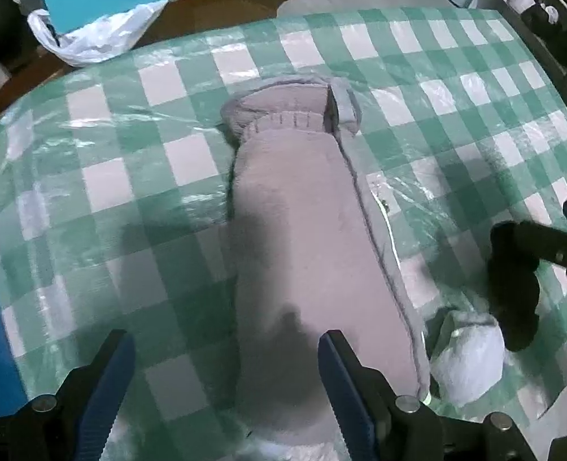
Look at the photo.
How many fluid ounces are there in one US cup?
There are 8 US fluid ounces in one US cup.
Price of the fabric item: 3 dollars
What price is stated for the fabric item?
The stated price of the fabric item is 3 dollars.
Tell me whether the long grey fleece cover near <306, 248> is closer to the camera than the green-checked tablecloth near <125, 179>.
yes
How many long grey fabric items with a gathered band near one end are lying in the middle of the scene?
Only one
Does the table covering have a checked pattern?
Yes, the table covering has a checked pattern.
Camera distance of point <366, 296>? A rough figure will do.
It's about 18 centimeters away.
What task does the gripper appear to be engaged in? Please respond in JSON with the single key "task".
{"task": "handling a piece of grey fabric on a table"}
